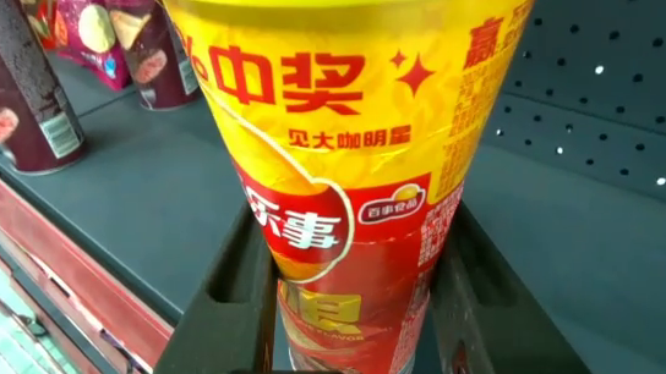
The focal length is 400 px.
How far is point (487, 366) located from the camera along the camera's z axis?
0.232 feet

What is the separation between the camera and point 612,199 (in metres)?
0.314

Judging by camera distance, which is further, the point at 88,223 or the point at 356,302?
the point at 88,223

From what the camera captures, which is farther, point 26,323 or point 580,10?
point 26,323

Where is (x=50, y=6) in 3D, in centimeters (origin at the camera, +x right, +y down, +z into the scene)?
(-36.9, -23.7, 52.2)

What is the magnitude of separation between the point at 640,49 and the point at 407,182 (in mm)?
292

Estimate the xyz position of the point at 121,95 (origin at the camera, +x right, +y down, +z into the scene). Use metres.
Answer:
(-0.232, -0.100, 0.439)

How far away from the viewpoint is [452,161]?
0.238ft

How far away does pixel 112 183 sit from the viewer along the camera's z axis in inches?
12.55

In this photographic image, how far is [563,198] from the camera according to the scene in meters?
0.315

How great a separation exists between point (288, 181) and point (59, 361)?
126.2 centimetres

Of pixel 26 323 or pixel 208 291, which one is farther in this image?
pixel 26 323

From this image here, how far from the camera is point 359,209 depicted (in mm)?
71

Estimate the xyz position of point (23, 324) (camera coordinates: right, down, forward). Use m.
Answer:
(-0.783, 0.349, 0.985)

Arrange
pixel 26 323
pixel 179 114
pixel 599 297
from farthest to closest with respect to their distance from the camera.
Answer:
pixel 26 323 > pixel 179 114 > pixel 599 297

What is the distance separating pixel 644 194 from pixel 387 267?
0.319 metres

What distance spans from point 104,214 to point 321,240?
26.9cm

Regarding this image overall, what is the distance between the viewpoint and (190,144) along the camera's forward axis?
36.2 centimetres

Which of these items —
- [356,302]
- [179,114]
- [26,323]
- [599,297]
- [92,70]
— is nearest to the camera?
[356,302]

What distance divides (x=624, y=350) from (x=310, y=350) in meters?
0.198

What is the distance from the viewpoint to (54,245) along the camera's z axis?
0.970 feet

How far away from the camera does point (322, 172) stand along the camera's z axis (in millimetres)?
65

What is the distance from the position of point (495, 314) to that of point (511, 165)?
0.297 m
